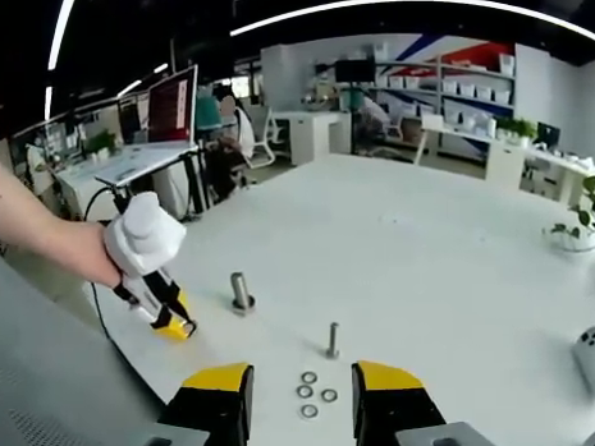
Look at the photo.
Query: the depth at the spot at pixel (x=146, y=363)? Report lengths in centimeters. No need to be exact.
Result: About 29 centimeters from the camera.
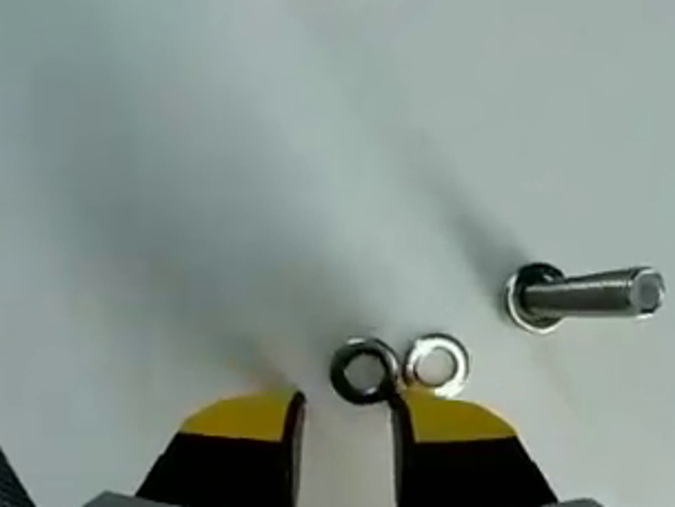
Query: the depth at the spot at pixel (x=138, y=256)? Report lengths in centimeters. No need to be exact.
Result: About 14 centimeters from the camera.
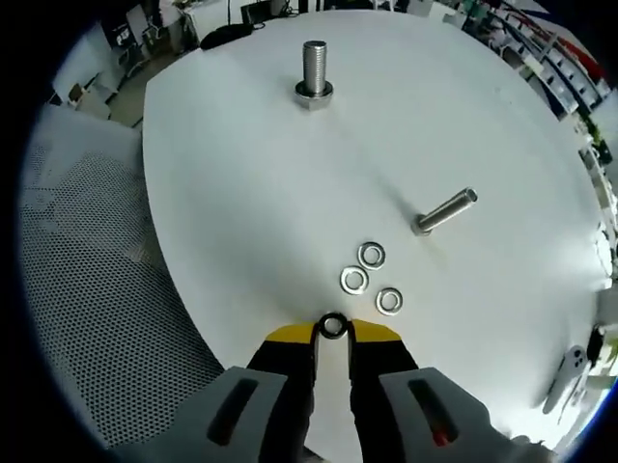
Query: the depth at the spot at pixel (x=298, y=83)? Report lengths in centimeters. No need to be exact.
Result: About 16 centimeters from the camera.
